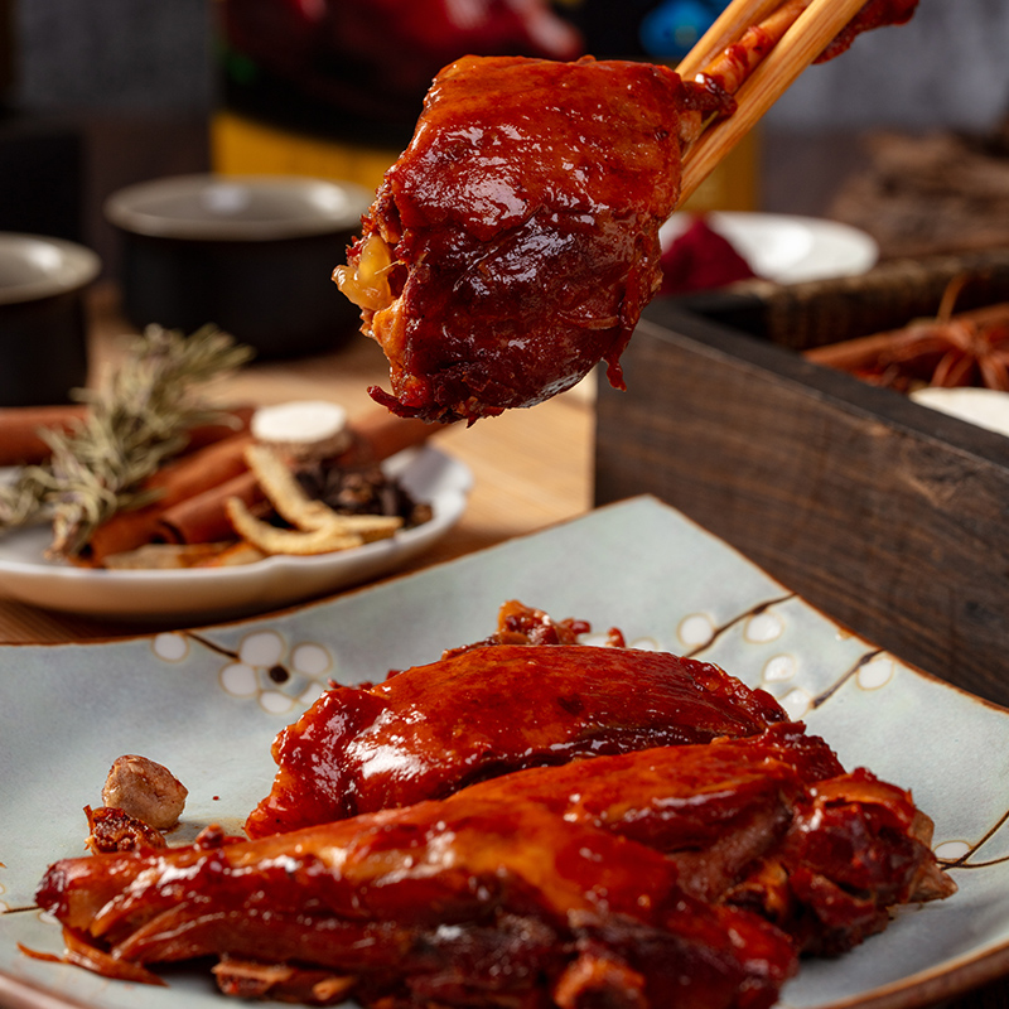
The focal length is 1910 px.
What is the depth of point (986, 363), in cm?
49.4
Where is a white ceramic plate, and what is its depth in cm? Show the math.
Location: (787, 245)
Edge pixels: (664, 225), (878, 257)
Apparent size = √((878 - 664)² + (257 - 225)²) = 216 px
True size ≈ 8.0 cm
Depth = focal length × true size / apparent size = 1910 × 8.0 / 216 = 70.7 cm
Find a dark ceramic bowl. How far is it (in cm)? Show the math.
Location: (241, 256)
Edge pixels: (122, 241), (342, 261)
Apparent size = √((342 - 122)² + (261 - 241)²) = 221 px
True size ≈ 7.4 cm
Depth = focal length × true size / apparent size = 1910 × 7.4 / 221 = 64.0 cm
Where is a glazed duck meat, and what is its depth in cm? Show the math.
Location: (530, 889)
Edge pixels: (69, 933), (927, 851)
Apparent size = √((927 - 69)² + (933 - 851)²) = 862 px
True size ≈ 14.3 cm
Depth = focal length × true size / apparent size = 1910 × 14.3 / 862 = 31.7 cm
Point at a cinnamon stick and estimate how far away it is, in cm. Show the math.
Location: (245, 486)
Edge pixels: (151, 536), (442, 425)
Apparent size = √((442 - 151)² + (536 - 425)²) = 311 px
True size ≈ 7.8 cm
Depth = focal length × true size / apparent size = 1910 × 7.8 / 311 = 47.9 cm
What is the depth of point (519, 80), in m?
0.35
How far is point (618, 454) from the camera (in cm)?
49.3
